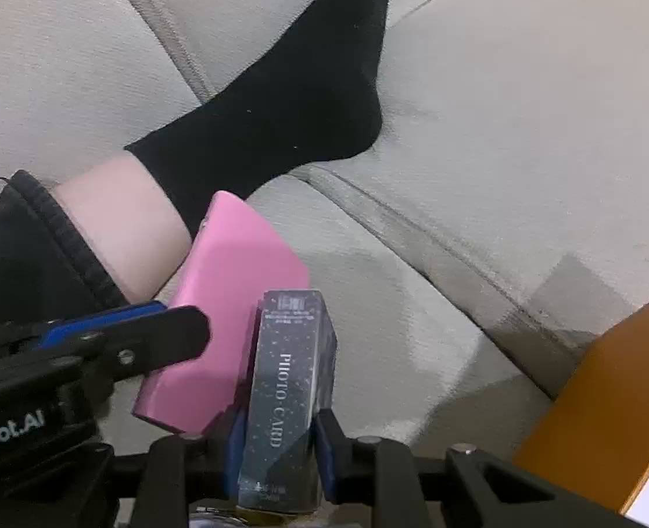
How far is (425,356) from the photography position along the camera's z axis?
0.714 ft

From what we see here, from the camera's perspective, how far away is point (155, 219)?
0.779 ft

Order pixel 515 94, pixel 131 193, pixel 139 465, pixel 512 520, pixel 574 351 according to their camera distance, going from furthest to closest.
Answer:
pixel 515 94 > pixel 131 193 > pixel 574 351 > pixel 139 465 > pixel 512 520

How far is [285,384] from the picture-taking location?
13.2 centimetres

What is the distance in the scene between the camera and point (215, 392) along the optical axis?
0.526 ft

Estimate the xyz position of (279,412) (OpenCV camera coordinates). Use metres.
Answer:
(-0.013, 0.045, 0.127)

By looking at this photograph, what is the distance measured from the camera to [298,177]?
29.1 cm

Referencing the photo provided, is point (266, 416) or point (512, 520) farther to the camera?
point (266, 416)

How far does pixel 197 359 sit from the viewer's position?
15.6 cm

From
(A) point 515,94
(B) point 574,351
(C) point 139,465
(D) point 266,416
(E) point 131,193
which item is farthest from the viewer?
(A) point 515,94

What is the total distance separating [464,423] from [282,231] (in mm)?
155

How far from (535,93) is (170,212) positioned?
0.873 ft

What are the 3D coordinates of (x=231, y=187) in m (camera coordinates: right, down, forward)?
(-0.059, -0.050, 0.273)

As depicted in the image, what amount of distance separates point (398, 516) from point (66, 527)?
0.053 metres

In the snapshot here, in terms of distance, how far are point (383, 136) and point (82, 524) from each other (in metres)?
0.275

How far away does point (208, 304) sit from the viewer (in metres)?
0.169

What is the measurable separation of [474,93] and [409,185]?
10.1cm

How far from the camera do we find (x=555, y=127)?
258 millimetres

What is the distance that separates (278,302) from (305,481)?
0.211ft

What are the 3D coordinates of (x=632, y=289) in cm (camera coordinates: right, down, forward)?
(17.3, 0.8, 19.8)

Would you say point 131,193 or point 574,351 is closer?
point 574,351

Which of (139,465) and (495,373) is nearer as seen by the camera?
(139,465)

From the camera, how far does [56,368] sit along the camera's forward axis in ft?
0.269
